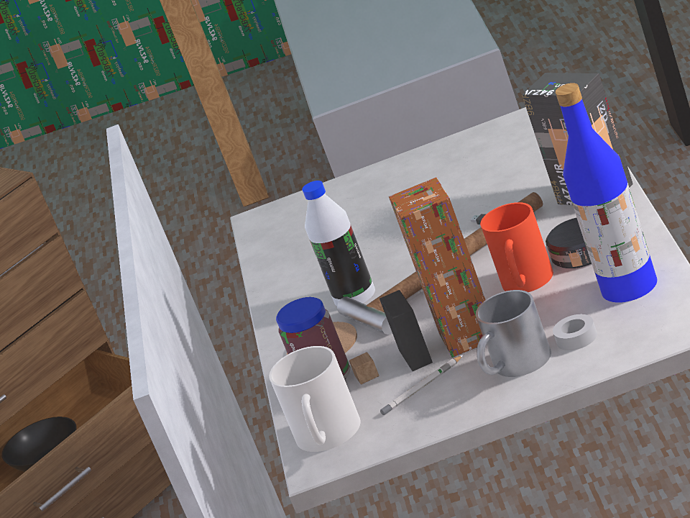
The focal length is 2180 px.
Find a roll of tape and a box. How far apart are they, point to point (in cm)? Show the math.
Roll of tape: pixel (574, 332), depth ~ 283.6 cm
Box: pixel (441, 262), depth ~ 282.1 cm
Offset in the image plane ~ 19.5 cm
Depth offset = 283.6 - 282.1 = 1.5 cm
Straight-line distance = sqrt(offset in the image plane**2 + depth offset**2) = sqrt(19.5**2 + 1.5**2) = 19.6 cm
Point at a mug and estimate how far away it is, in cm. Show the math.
Position in the image: (315, 398)
Opposite edges: (295, 350), (334, 446)
Size in the image = sqrt((334 - 295)**2 + (446 - 350)**2) = 104 px
Actual size ~ 13.6 cm
Depth = focal length * actual size / size in the image = 2180 * 13.6 / 104 = 285.1 cm
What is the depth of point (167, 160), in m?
6.035
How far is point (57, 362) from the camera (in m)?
4.522
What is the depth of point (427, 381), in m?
2.842
